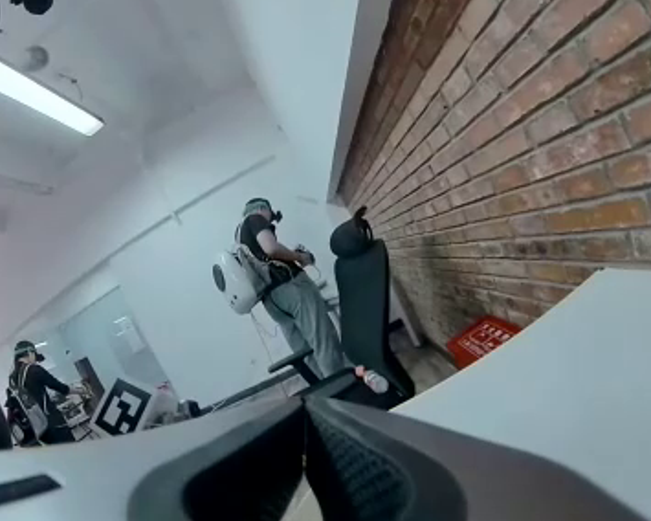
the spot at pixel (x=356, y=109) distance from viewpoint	1002 millimetres
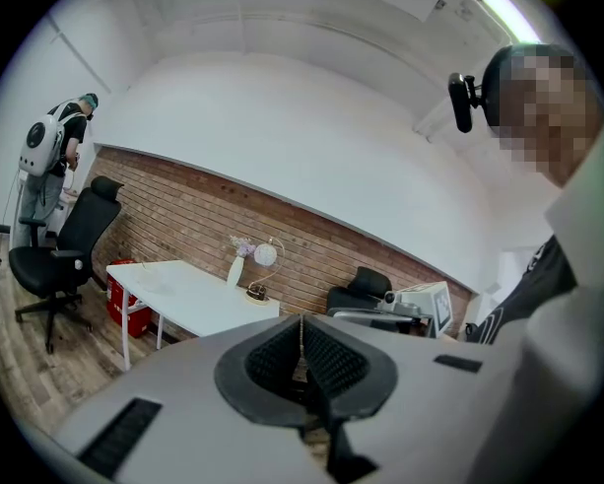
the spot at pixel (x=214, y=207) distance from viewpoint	1014 millimetres
